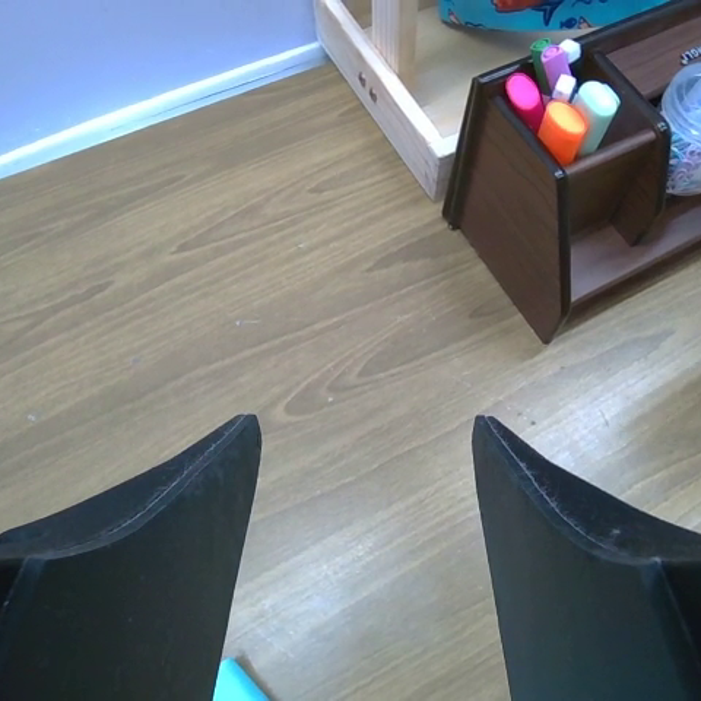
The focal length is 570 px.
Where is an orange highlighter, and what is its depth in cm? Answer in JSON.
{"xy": [562, 130], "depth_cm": 31.0}
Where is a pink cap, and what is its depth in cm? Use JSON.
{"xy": [523, 94], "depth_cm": 32.7}
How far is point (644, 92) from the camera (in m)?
0.350
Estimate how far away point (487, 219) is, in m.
0.413
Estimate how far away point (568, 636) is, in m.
0.071
